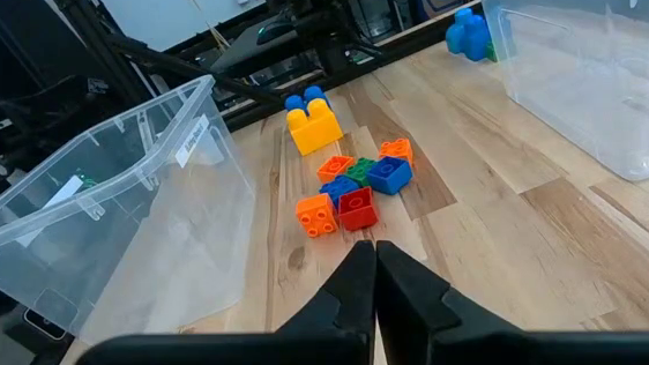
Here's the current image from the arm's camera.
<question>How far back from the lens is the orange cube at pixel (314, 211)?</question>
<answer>34.7 cm</answer>
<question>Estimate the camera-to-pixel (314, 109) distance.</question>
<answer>50.0 cm</answer>
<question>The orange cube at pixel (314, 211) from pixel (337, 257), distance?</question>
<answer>4.8 cm</answer>
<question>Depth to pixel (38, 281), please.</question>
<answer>27.3 cm</answer>
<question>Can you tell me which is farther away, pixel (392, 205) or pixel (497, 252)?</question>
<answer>pixel (392, 205)</answer>
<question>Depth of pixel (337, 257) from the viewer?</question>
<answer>32.5 cm</answer>
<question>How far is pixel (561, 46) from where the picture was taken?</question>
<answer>27.5 cm</answer>
